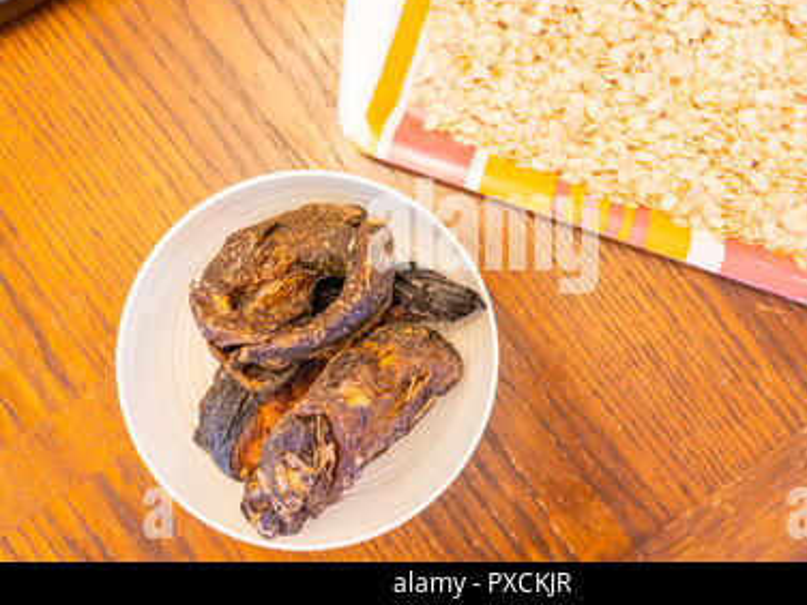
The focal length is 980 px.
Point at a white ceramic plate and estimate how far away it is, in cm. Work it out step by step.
Position in the image: (189, 365)
Edge pixels: (121, 318), (486, 421)
Size in pixels = √((486 - 121)² + (421 - 318)²) = 379 px
True size ≈ 18.5 cm
Distance from the camera = focal length × true size / size in pixels = 980 × 18.5 / 379 = 47.8 cm
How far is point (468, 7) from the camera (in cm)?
52.3
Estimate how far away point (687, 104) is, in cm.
51.5
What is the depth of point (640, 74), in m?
0.510
